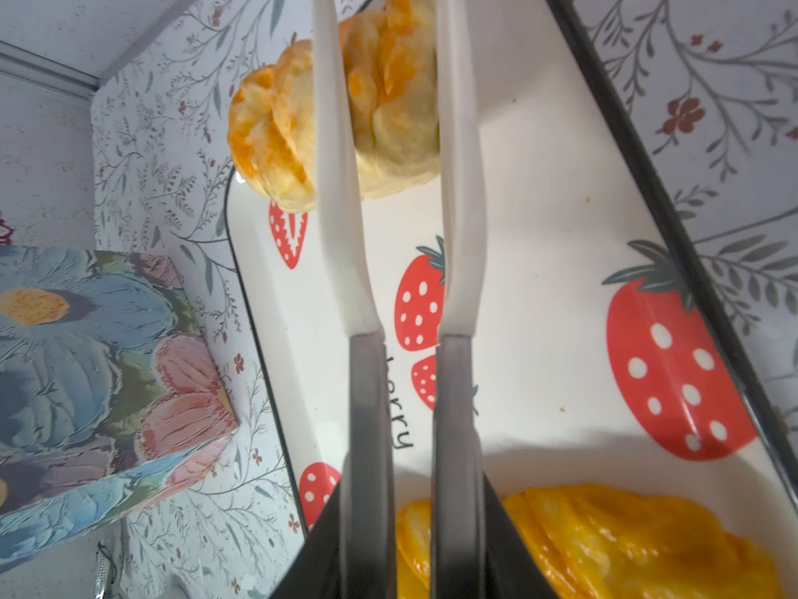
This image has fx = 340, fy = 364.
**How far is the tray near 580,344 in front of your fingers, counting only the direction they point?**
6.2cm

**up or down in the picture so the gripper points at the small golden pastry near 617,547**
Down

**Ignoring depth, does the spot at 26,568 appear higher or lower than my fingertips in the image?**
Lower

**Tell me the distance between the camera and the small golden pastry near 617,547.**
11.7cm

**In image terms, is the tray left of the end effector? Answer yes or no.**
No

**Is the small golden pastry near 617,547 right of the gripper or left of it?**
Right

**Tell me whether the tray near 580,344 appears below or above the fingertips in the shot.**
Above

